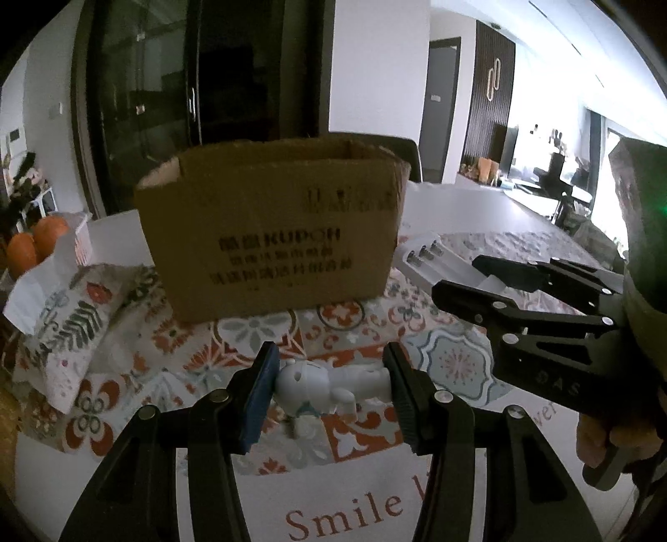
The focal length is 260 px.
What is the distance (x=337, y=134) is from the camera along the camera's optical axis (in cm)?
73.2

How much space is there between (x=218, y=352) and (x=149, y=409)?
16.6 centimetres

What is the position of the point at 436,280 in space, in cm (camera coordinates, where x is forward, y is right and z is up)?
(15.9, 7.0, 0.2)

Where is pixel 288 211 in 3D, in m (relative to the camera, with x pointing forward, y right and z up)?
(0.193, -0.033, 0.056)

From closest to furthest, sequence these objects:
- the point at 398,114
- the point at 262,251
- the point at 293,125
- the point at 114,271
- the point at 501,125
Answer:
1. the point at 262,251
2. the point at 114,271
3. the point at 398,114
4. the point at 293,125
5. the point at 501,125

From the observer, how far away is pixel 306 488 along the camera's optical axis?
0.443 ft

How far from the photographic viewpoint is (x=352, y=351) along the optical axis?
23.2 cm

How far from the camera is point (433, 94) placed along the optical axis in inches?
98.02

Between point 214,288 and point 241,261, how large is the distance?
4.0 cm

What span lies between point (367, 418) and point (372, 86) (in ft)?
4.998

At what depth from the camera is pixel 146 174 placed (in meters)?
1.164

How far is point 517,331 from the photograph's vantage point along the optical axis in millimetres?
93

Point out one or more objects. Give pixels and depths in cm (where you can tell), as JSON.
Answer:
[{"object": "open brown cardboard box", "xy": [271, 232], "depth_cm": 20.1}, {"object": "floral fabric tissue cover", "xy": [70, 329]}]

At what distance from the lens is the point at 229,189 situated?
168 mm

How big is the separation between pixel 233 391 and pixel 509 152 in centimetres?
351.7

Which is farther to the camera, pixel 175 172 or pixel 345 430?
pixel 175 172

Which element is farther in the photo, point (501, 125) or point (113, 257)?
point (501, 125)

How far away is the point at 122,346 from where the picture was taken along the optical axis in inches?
8.13
